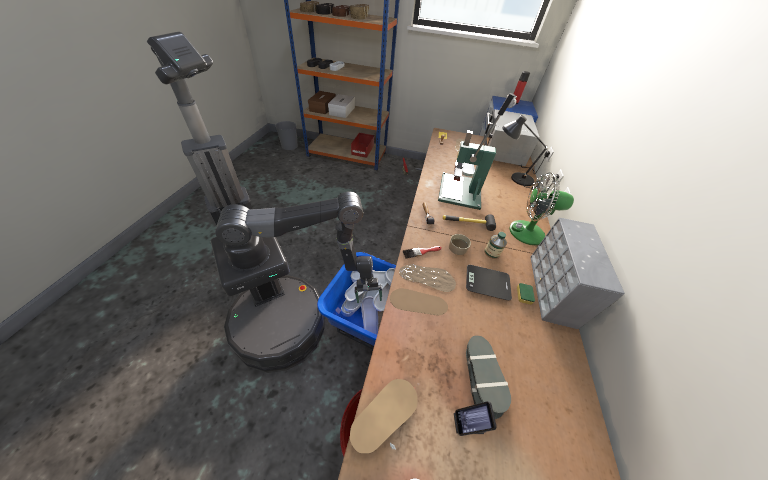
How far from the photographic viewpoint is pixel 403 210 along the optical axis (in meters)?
2.742

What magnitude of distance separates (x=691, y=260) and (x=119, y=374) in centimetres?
265.8

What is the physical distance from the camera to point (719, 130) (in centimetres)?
83.2

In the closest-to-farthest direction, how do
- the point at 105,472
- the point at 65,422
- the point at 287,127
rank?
the point at 105,472 → the point at 65,422 → the point at 287,127

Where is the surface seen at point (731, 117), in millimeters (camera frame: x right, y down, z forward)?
(1039, -366, 806)

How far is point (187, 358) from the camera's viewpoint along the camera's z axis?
163.1 centimetres

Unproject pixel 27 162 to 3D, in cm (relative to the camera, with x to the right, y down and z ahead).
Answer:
(-205.7, -44.7, 155.6)

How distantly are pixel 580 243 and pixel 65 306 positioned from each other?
3.074m

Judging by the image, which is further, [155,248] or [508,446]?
[155,248]

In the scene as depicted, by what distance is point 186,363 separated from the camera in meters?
1.612

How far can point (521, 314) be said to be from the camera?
1.260 meters

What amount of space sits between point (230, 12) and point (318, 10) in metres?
1.039

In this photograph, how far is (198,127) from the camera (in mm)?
931

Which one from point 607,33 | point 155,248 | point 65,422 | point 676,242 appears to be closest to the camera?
point 676,242

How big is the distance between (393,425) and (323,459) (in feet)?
2.474

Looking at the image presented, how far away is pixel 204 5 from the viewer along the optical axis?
238.5 centimetres

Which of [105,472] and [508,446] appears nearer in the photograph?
[508,446]

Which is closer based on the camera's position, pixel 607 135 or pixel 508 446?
pixel 508 446

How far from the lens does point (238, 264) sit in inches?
42.59

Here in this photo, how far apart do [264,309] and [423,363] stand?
40.68 inches

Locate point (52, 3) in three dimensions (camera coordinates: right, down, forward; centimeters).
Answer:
(-186.0, -132.7, 151.2)

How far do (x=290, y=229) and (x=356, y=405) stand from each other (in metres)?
0.975

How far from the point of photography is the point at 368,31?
8.709 feet
